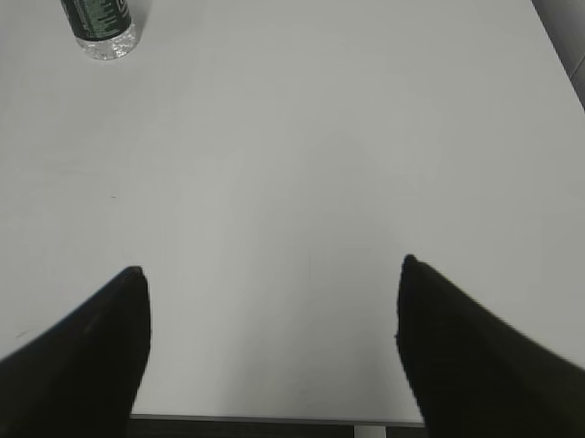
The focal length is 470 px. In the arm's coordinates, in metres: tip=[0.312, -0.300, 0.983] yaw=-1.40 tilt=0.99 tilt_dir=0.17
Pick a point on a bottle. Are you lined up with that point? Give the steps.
Bottle: at (97, 14)
Going straight down, the gripper lands at: (269, 412)
Error right in the picture ~ -0.158 m
Error up in the picture ~ 0.337 m
Picture right, in the arm's axes = (cos(yaw), sin(yaw)) = (cos(-1.40), sin(-1.40)) = (0.170, -0.985)
Picture up, in the arm's axes = (-sin(yaw), cos(yaw)) = (0.985, 0.170)
Move = error right * picture right + error up * picture up = -0.158 * (0.170, -0.985) + 0.337 * (0.985, 0.170) = (0.305, 0.213) m
Target = tip + move = (0.312, -0.300) + (0.305, 0.213) = (0.617, -0.087) m
Distance to move = sqrt(0.305**2 + 0.213**2) = 0.372 m
Lined up (within 0.02 m)? 0.372 >= 0.02, so no
